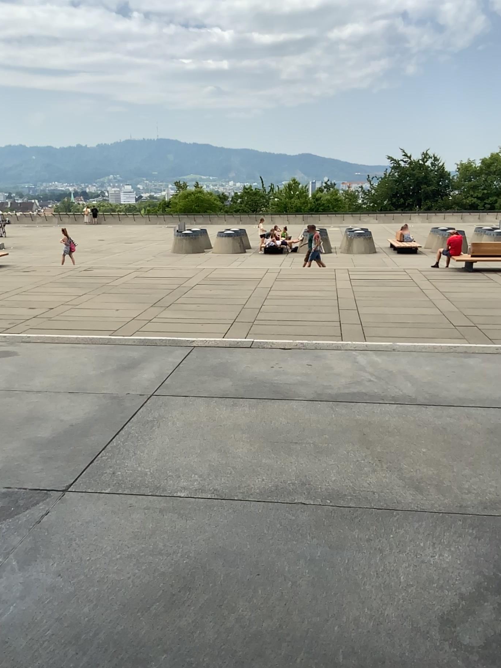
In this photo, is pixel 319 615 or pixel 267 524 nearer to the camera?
pixel 319 615

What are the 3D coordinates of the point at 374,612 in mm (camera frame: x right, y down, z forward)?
(407, 910, 1922)

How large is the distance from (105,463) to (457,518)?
170cm

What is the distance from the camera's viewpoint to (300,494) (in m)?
2.70

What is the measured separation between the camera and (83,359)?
4.88 m

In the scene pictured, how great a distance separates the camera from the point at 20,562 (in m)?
2.21

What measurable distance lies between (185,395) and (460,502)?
6.67 feet

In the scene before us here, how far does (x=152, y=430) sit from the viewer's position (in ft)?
11.3

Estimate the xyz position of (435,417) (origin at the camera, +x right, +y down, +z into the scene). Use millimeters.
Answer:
(1150, 518, 3655)

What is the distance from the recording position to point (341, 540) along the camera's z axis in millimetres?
2330

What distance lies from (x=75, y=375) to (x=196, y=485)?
6.60 ft

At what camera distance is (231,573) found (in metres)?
2.12

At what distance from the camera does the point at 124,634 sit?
1837 mm

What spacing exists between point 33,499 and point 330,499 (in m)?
1.34

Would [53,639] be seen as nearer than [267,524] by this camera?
Yes

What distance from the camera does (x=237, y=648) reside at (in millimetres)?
1775

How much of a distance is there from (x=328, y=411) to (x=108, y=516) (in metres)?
1.68

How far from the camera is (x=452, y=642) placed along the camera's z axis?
1794mm

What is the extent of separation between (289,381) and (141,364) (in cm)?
127

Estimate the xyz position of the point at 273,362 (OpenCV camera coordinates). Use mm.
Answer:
(190, 236, 4904)
